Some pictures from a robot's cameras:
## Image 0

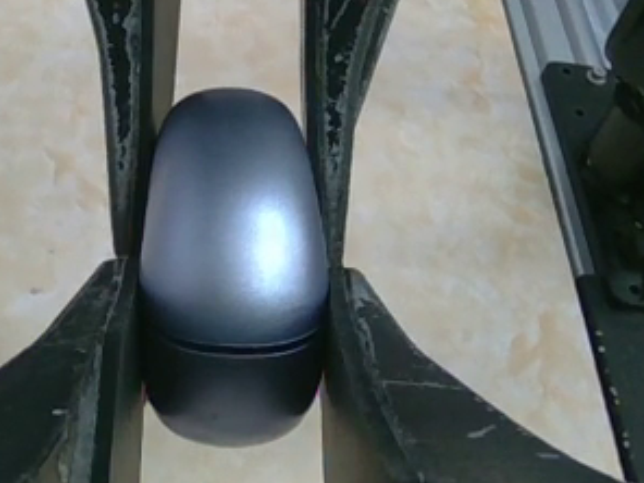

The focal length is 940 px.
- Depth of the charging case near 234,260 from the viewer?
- Roughly 0.125 m.
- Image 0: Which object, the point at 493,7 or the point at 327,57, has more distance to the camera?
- Farther: the point at 493,7
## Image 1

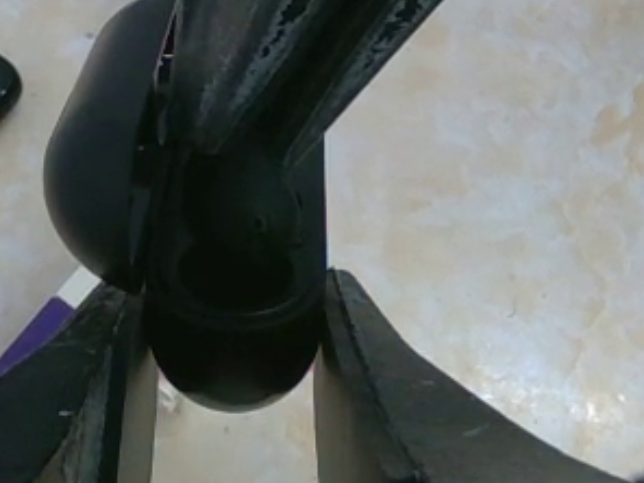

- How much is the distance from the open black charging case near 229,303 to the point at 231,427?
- Around 0.273 m.
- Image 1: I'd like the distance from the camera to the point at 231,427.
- 0.381 m.
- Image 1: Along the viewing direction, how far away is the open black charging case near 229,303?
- It's roughly 0.118 m from the lens.
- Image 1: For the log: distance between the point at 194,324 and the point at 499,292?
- Around 0.327 m.
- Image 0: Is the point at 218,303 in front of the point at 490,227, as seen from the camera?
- Yes.
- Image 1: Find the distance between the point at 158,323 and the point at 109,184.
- Straight line: 0.019 m.
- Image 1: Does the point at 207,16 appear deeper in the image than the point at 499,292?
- No.
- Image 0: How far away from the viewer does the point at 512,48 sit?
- About 0.687 m from the camera.
